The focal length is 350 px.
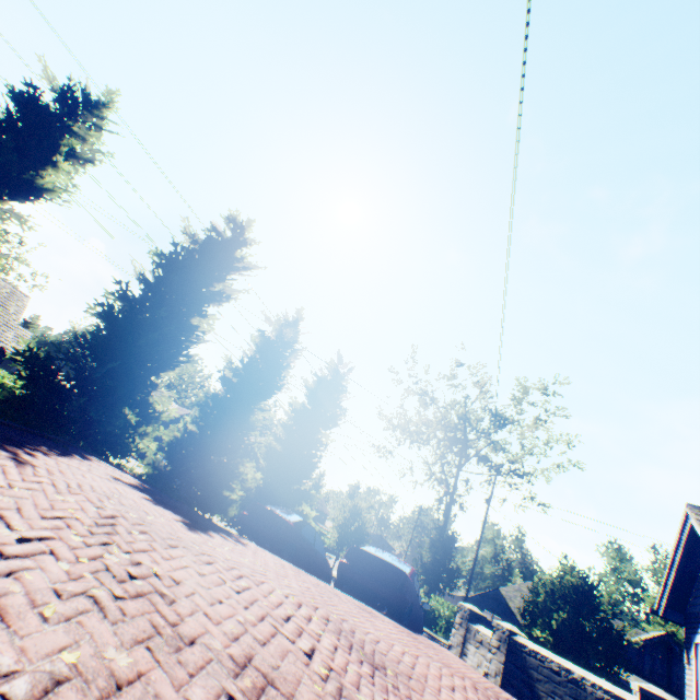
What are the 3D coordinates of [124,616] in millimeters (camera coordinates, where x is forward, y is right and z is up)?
(2258, -1457, -1718)

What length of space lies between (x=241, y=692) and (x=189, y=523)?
4.67m

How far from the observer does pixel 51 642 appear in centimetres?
173

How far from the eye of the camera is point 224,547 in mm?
5613

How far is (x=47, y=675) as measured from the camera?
5.05ft

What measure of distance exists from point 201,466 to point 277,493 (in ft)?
14.5

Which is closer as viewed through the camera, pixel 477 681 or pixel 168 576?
pixel 168 576

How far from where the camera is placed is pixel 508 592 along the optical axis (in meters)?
36.2

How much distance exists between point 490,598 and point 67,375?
3956cm

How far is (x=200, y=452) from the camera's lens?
48.5ft

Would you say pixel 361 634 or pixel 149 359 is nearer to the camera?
pixel 361 634

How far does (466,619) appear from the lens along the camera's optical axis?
7422mm

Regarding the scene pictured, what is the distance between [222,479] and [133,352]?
6524mm

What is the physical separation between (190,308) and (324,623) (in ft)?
37.6

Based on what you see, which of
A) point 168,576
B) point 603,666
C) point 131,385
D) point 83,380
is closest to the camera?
point 168,576

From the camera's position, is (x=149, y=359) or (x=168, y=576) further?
(x=149, y=359)

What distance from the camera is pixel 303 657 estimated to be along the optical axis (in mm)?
3016

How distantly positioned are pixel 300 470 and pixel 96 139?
676 inches

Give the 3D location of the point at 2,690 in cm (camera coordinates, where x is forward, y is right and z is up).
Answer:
(137, -136, -133)

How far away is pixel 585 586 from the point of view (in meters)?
15.3

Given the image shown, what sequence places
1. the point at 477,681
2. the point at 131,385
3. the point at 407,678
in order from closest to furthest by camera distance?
the point at 407,678, the point at 477,681, the point at 131,385

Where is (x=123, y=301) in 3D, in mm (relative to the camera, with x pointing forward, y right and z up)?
(12078, -7832, 1680)

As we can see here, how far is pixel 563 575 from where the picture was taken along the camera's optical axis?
15.7m
